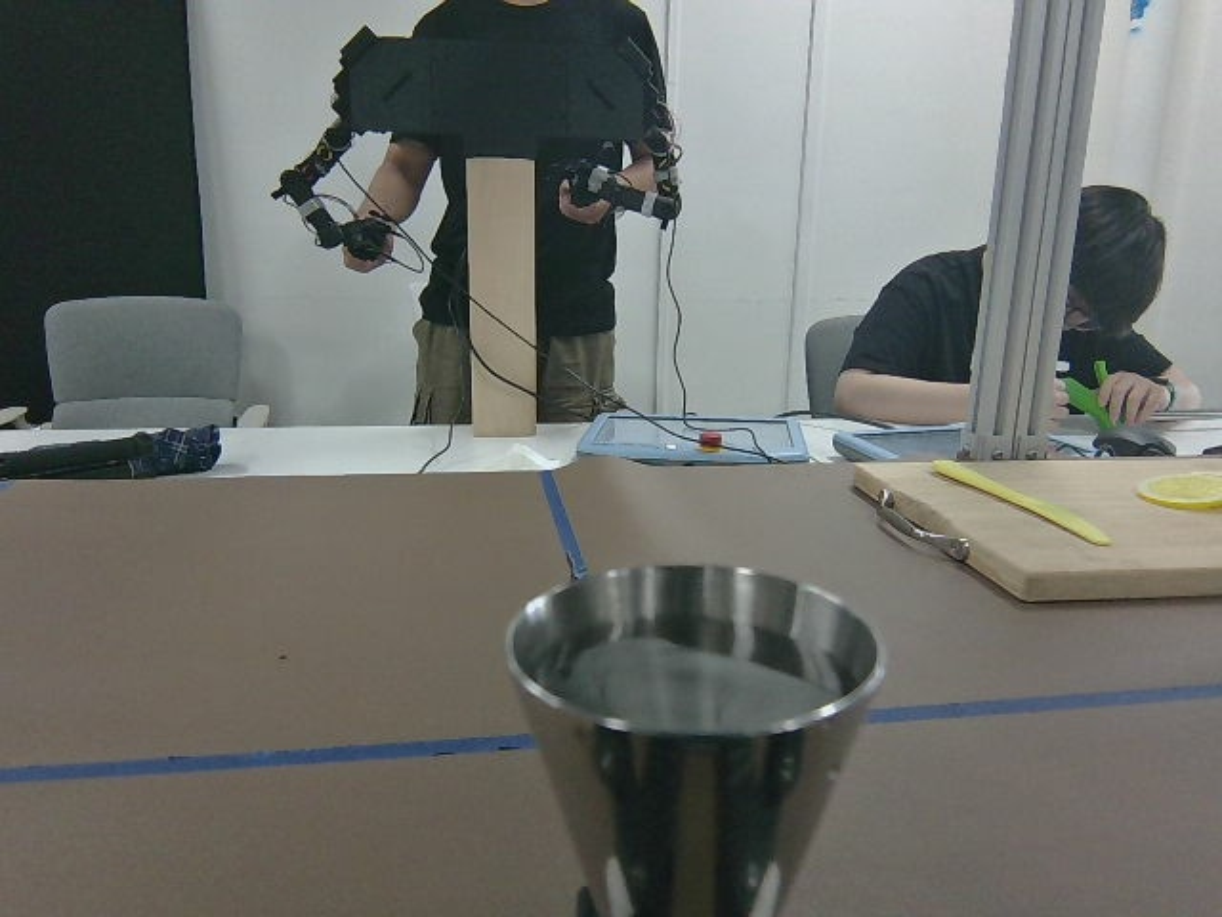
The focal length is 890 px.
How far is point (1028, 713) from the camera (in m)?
0.36
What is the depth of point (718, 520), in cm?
61.0
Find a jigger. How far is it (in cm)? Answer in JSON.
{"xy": [694, 696], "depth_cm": 20.5}
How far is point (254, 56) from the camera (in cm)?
231.0
